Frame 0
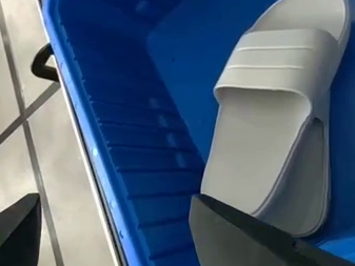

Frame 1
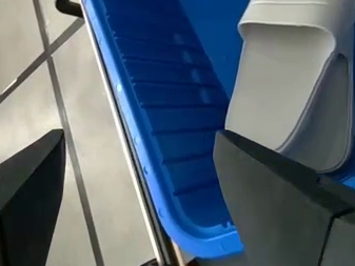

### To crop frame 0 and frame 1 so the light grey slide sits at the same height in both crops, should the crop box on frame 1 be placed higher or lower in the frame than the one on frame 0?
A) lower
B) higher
B

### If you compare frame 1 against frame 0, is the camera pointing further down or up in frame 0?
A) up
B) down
A

